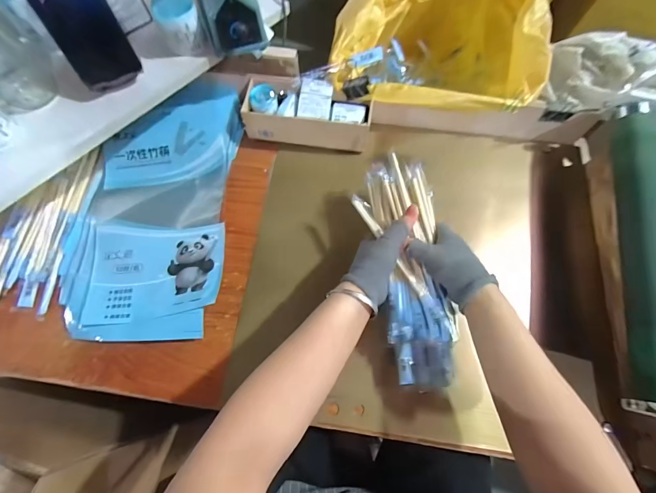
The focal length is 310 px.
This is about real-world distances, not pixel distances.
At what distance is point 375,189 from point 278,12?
0.335 m

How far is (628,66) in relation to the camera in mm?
674

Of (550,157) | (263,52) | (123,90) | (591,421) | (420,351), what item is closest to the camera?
(591,421)

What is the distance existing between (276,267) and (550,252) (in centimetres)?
45.9

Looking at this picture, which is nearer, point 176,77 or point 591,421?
point 591,421

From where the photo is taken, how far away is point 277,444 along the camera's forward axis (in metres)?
0.278

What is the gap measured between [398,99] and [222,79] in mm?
300

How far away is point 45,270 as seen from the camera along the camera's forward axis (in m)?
0.468

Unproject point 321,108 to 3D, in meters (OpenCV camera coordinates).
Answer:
(-0.010, -0.226, 0.512)

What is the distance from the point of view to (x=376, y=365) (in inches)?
16.82

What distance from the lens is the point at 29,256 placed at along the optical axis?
18.54 inches

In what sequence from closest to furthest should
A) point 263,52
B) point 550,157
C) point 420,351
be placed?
point 420,351, point 263,52, point 550,157

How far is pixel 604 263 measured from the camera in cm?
47.2

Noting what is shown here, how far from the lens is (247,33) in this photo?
0.440 metres

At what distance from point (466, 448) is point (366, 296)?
24.5 centimetres

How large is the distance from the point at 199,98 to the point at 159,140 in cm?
9.9

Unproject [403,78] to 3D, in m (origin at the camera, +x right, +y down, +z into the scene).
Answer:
(0.161, -0.357, 0.665)

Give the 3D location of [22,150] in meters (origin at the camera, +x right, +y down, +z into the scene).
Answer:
(-0.433, -0.136, 0.443)

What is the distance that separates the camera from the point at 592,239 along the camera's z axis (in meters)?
0.507

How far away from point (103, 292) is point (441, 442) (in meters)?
0.504

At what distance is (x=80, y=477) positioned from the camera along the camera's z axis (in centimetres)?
39.0

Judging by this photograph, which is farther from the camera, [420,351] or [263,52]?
[263,52]

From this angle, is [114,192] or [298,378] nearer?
[298,378]
